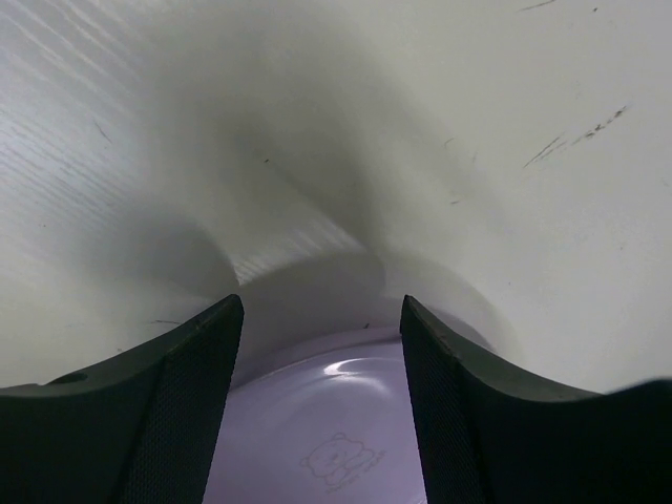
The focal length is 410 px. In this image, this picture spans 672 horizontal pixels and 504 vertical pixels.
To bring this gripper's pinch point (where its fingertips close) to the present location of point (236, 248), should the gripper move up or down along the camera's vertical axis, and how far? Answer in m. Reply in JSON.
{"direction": "up", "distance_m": 0.019}

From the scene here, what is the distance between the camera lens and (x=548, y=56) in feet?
0.465

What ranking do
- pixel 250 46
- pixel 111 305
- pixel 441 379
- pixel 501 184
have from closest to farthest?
pixel 441 379, pixel 250 46, pixel 111 305, pixel 501 184

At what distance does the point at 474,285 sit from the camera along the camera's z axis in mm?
181

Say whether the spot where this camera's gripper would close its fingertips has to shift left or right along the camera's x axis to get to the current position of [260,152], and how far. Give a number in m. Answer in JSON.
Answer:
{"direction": "left", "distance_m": 0.018}

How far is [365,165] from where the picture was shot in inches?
5.59

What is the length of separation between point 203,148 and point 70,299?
0.067 m

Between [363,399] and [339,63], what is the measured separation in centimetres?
14.0

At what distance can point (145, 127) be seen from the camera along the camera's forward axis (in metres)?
0.118

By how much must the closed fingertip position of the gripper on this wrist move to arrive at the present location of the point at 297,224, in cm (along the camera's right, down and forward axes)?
(-0.7, -2.8, -0.5)

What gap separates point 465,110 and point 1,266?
158 mm

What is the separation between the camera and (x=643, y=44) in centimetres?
15.0

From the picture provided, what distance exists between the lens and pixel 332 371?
6.83 inches

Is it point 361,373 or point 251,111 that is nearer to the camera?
point 251,111

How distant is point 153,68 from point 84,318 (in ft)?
0.280

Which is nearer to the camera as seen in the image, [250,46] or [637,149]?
[250,46]

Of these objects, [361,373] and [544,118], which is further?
[361,373]

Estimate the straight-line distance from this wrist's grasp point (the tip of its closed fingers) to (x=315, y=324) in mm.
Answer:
21

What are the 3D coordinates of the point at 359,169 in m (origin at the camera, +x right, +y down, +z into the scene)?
(0.008, -0.030, 0.142)

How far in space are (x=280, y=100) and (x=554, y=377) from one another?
21.0 centimetres

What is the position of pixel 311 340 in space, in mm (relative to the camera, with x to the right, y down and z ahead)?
(-10, 35, 169)

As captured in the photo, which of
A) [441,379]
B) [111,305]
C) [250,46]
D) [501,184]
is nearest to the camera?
[441,379]

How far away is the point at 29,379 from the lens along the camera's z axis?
144 mm

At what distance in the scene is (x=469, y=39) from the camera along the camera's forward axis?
0.432 ft

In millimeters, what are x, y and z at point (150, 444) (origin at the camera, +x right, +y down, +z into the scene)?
(-34, 35, 75)

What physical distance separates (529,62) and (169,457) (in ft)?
0.520

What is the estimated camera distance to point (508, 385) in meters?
0.071
